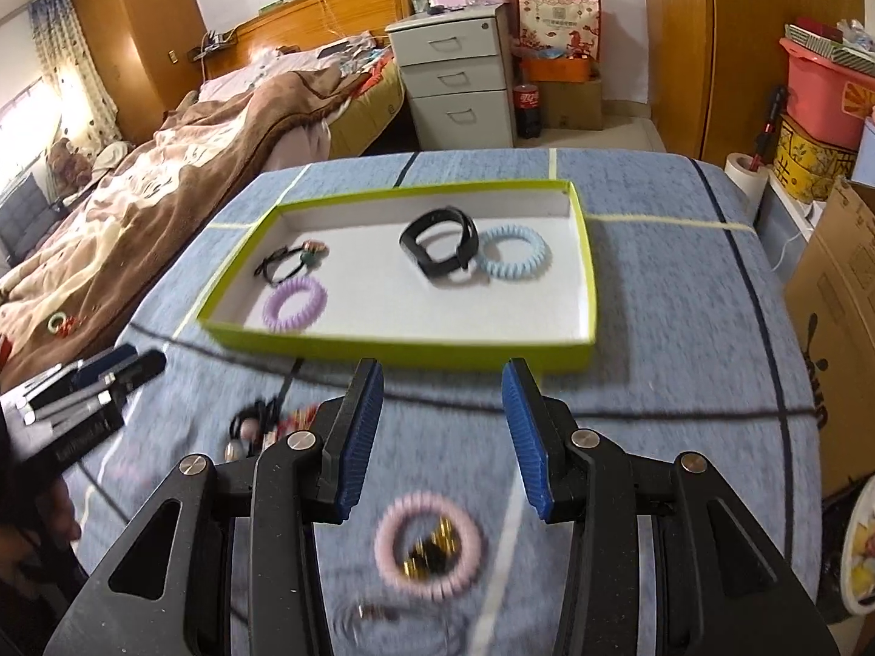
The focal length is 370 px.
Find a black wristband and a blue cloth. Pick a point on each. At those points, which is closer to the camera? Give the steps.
Black wristband: pixel (434, 269), depth ≈ 25.6 cm
Blue cloth: pixel (696, 361), depth ≈ 17.8 cm
Compare the depths: 17.8 < 25.6
Closer: blue cloth
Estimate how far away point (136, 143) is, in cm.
187.0
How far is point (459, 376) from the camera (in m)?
0.211
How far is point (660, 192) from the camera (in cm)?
29.0
